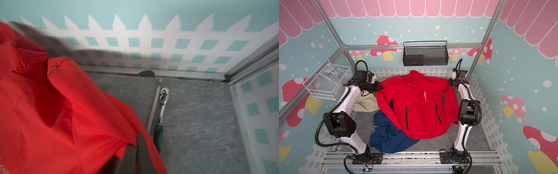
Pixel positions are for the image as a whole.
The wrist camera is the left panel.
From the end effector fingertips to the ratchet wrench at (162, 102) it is 180 millimetres.
